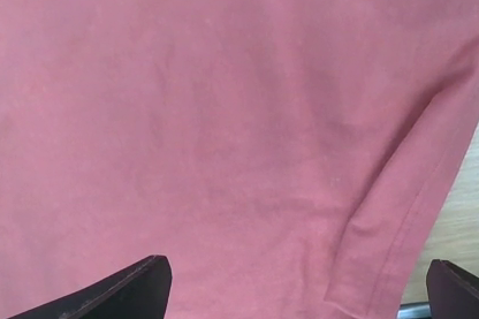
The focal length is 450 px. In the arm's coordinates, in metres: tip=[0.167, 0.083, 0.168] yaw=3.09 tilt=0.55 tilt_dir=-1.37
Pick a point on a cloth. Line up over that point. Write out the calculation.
Cloth: pixel (251, 108)
Spot straight below the gripper: (335, 158)
Gap right in the image ≈ -0.056 m
Gap up in the image ≈ 0.031 m
Image right, in the arm's axes = (cos(yaw), sin(yaw)) = (cos(3.09), sin(3.09)) = (-0.999, 0.052)
Image up, in the arm's axes = (-sin(yaw), cos(yaw)) = (-0.052, -0.999)
Move = gap right · image right + gap up · image up = -0.056 · (-0.999, 0.052) + 0.031 · (-0.052, -0.999) = (0.054, -0.034) m
New position = tip + move = (0.167, 0.083) + (0.054, -0.034) = (0.221, 0.049) m
Length of the move = √(0.054² + (-0.034)²) = 0.064 m
Lined up to begin with (within 0.02 m)? 0.064 ≥ 0.02, so no
